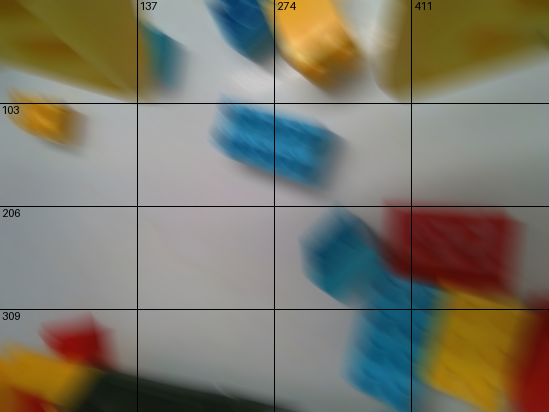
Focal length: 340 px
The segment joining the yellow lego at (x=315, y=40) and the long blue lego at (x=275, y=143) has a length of 0.055m.
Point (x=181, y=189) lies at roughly 0.246m from the camera.
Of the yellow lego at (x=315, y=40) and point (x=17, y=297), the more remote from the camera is point (x=17, y=297).
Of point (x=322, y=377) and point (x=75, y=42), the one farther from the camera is point (x=322, y=377).
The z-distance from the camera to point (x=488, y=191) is 0.157m.
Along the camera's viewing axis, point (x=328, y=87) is 0.192m out.
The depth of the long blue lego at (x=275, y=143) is 0.188m.
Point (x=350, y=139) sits 0.187m from the camera.
